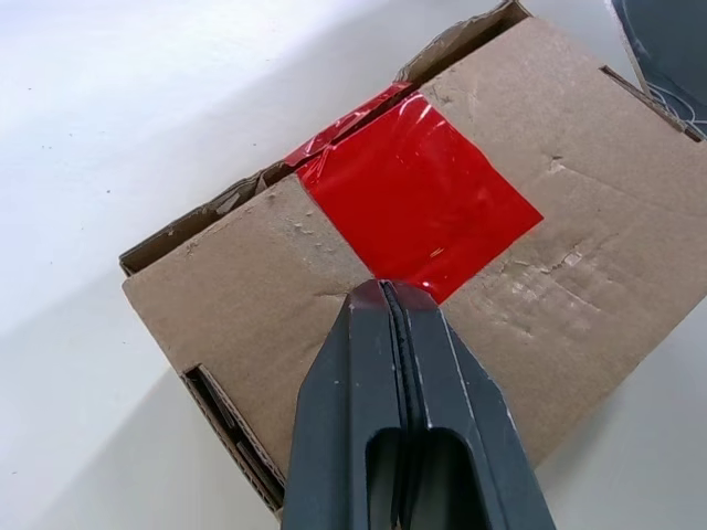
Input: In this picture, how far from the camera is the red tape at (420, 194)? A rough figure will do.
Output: 5 inches
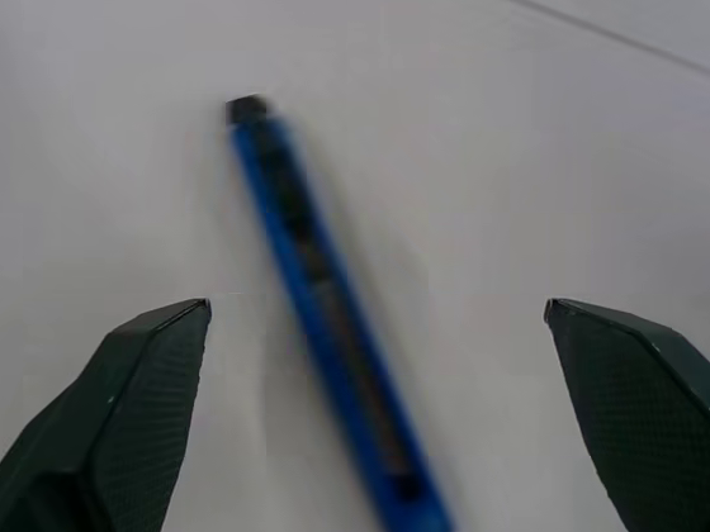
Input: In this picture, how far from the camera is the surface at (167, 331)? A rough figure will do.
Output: 3 inches
